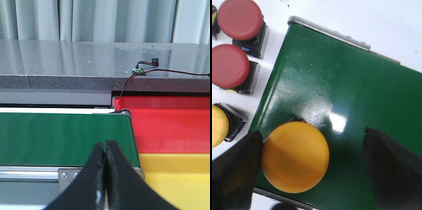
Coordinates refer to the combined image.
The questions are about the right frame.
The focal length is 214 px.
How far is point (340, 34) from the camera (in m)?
0.201
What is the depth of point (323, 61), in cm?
20.0
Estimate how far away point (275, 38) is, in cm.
26.7
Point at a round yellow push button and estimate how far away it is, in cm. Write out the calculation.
Position in the image: (294, 162)
Edges: (295, 121), (295, 193)
Apparent size = 193 - 121 = 72 px
Actual size ≈ 4.0 cm
Depth = focal length × actual size / apparent size = 214 × 4.0 / 72 = 11.9 cm
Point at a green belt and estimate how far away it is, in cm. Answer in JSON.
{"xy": [382, 114], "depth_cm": 20.3}
